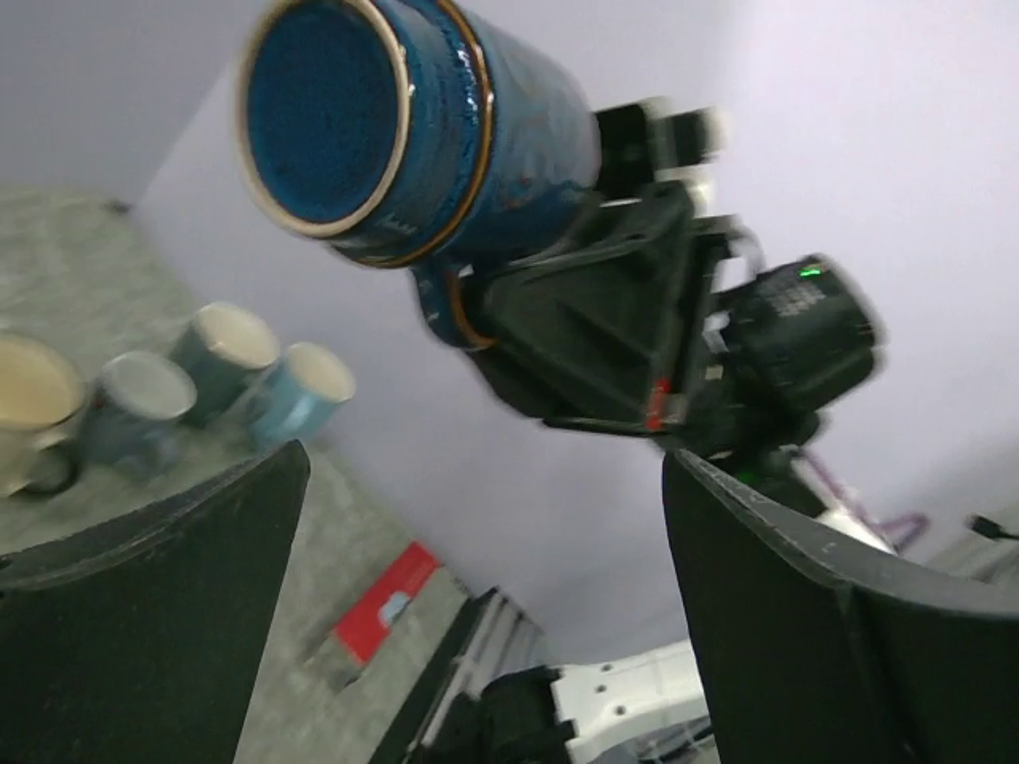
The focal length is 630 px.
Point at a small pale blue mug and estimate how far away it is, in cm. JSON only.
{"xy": [292, 405], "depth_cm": 63.2}
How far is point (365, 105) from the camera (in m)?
0.122
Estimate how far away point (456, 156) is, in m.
0.132
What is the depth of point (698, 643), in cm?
12.1
